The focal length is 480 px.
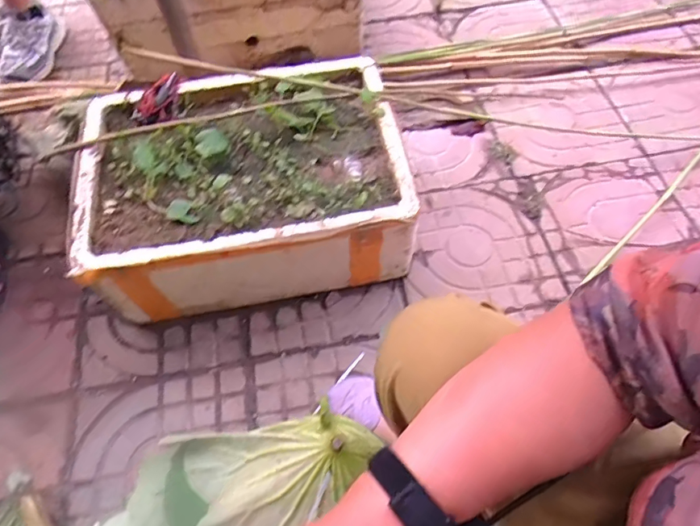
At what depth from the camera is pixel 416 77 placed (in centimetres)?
130.4

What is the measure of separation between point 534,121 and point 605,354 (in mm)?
1109

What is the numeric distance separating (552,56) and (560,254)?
0.764m

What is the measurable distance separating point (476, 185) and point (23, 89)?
1165 mm

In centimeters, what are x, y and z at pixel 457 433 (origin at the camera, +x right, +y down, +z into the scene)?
(6.9, 10.9, 30.9)

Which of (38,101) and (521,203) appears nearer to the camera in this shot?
(521,203)

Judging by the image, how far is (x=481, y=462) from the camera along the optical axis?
30.5cm

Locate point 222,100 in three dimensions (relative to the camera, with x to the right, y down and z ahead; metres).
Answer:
(-0.257, -0.328, 0.975)

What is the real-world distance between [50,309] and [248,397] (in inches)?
17.44

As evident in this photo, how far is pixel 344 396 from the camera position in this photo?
812 millimetres

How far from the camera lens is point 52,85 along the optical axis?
1.252 m

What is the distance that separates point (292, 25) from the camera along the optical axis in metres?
1.190

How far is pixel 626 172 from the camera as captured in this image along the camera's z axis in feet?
3.893

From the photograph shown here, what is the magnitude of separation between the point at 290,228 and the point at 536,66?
3.470 ft

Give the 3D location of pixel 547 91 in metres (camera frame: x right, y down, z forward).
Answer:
(0.541, -0.470, 1.323)

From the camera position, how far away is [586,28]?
62.31 inches

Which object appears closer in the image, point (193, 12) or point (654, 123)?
point (193, 12)

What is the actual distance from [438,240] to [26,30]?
126.9 centimetres

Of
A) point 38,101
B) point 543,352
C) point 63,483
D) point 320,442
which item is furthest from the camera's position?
point 38,101

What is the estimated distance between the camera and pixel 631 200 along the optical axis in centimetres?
111.9

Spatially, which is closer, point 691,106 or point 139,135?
point 139,135

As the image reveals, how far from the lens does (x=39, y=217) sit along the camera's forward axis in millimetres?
1118

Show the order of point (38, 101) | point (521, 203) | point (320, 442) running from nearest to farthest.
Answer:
1. point (320, 442)
2. point (521, 203)
3. point (38, 101)
